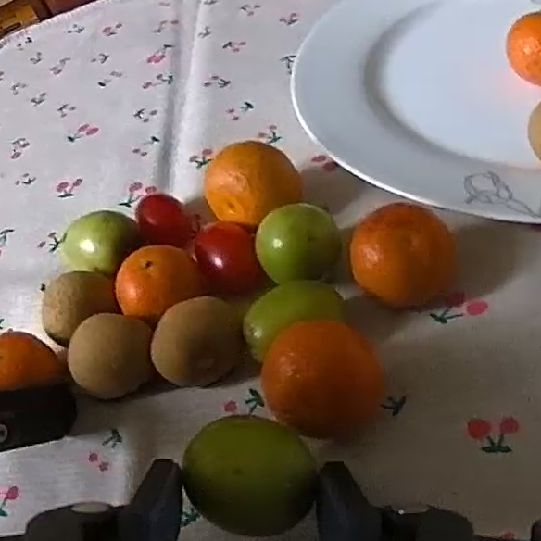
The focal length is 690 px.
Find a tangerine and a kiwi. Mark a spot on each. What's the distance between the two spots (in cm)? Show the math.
Tangerine: at (319, 376), depth ≈ 17.3 cm
Kiwi: at (195, 342), depth ≈ 20.4 cm
Difference across the image ≈ 3.4 cm
Depth difference = 20.4 - 17.3 = 3.1 cm
Total distance = √(difference across the image² + depth difference²) = √(3.4² + 3.1²) = 4.6 cm
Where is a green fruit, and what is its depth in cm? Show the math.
Position in the image: (246, 468)
Opposite edges: (243, 534), (254, 417)
Span in the image = √((254 - 243)² + (534 - 417)²) = 118 px
Real span ≈ 2.5 cm
Depth = focal length × real span / span in the image = 690 × 2.5 / 118 = 14.6 cm
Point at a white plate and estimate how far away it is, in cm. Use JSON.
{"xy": [406, 87], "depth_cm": 27.4}
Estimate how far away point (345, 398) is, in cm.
17.3
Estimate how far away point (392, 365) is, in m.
0.20
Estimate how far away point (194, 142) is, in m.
0.30
